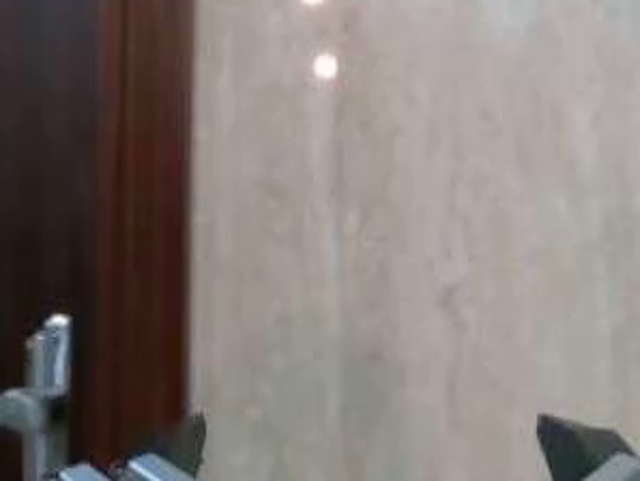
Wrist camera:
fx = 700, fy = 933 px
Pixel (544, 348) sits 409 mm from the camera.
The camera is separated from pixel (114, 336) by 404 mm.
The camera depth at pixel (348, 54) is 422 mm.
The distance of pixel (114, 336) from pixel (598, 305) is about 282 mm.
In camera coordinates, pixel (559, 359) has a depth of 409 mm.
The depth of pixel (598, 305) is 409 mm.
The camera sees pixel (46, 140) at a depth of 525 mm.
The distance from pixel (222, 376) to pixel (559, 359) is 199 mm.
